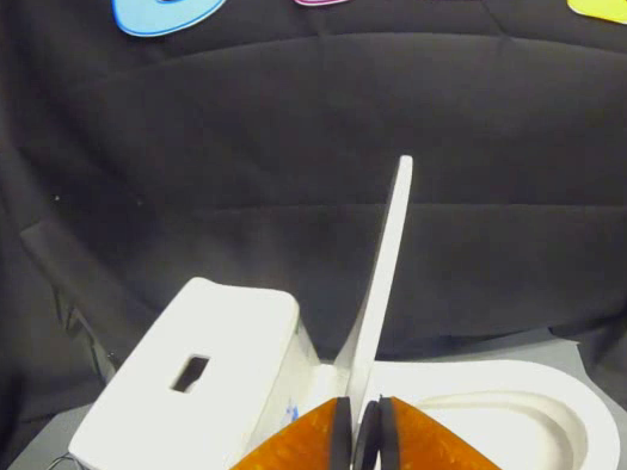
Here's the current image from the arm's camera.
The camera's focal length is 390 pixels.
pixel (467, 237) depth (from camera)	84.6cm
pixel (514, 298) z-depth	93.0cm
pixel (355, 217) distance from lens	86.7cm
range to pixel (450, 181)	77.4cm
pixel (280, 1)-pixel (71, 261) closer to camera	Pixel (280, 1)
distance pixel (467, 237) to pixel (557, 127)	36.2cm
